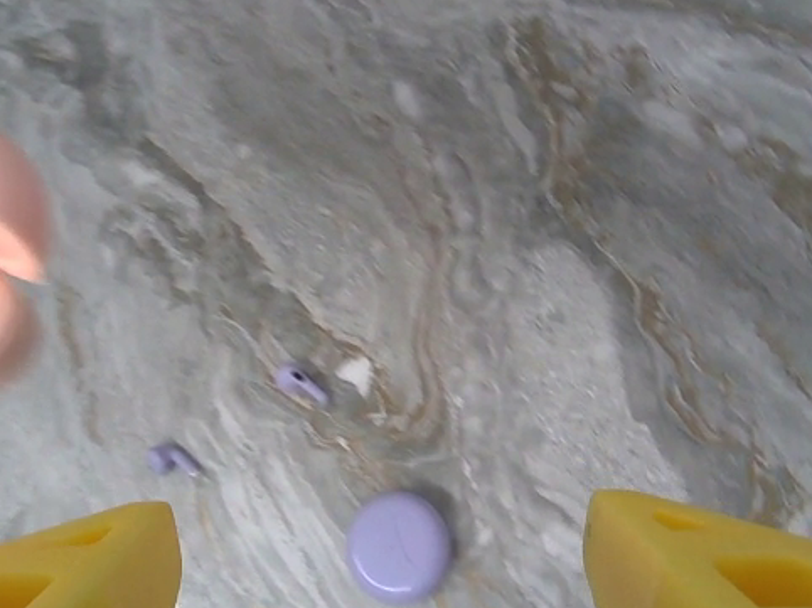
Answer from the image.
[request] are the fingers sitting to the right of the small lavender earbud at pixel (293, 381)? (yes/no)
[reply] yes
[request] Considering only the image's vertical axis, to reach the lavender round disc at pixel (398, 536), which way does the small lavender earbud at pixel (293, 381) need to move?
[reply] down
